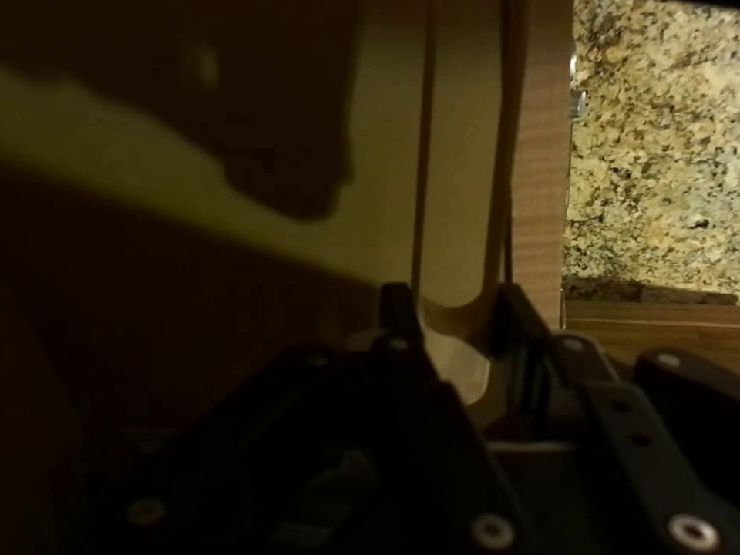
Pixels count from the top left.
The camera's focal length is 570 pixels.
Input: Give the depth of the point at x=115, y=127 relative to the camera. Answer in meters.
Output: I'd say 0.245 meters.
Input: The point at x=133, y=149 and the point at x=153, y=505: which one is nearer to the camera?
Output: Should be the point at x=153, y=505.
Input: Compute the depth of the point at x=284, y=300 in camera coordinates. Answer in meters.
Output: About 0.273 meters.
